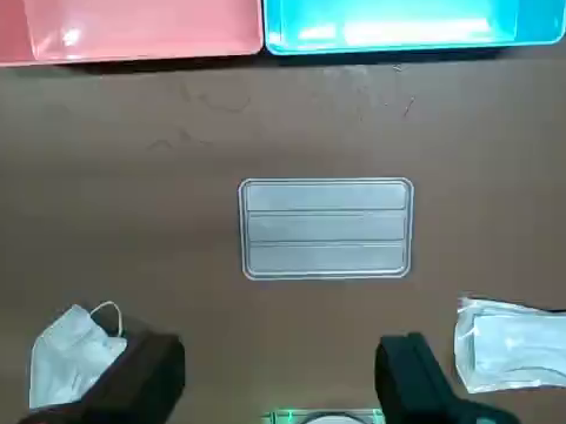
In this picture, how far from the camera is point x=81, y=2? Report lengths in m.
I'd estimate 0.574 m.
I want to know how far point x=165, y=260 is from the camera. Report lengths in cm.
Maybe 65.8 cm.
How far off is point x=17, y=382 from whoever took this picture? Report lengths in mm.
726 mm from the camera.
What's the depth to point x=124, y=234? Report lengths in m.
Point x=124, y=234 sits about 0.651 m away.
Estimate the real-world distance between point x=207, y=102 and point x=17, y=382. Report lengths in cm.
52.7 cm
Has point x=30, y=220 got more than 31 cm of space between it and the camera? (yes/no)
yes
